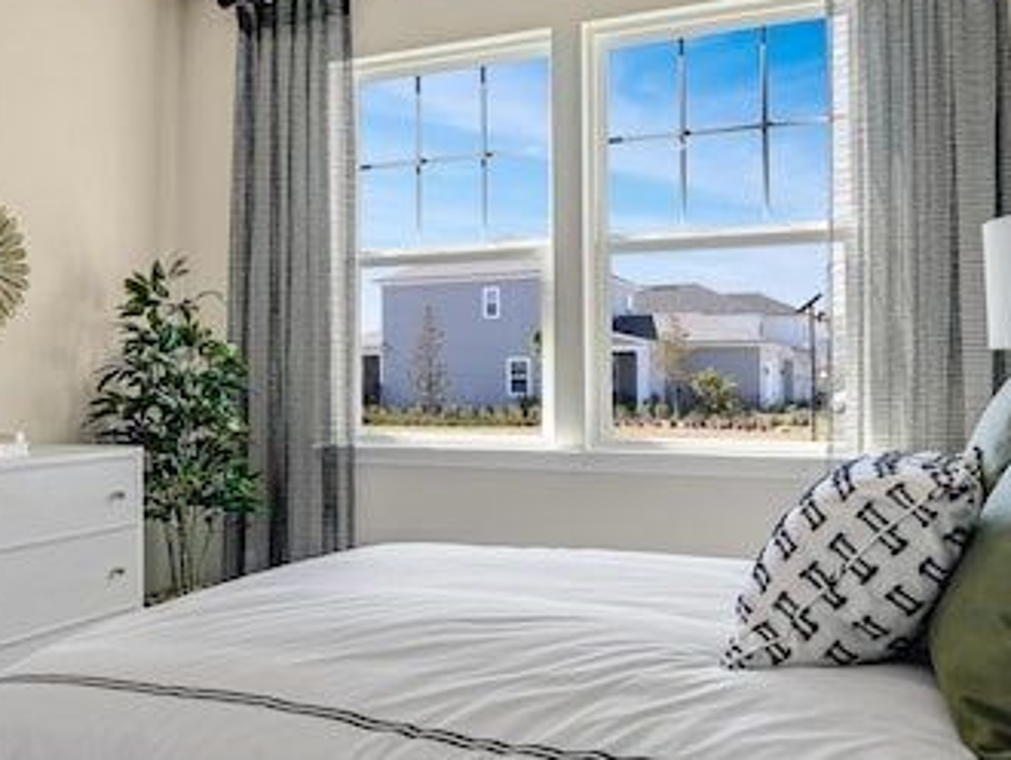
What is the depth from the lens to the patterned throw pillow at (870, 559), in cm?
126.4
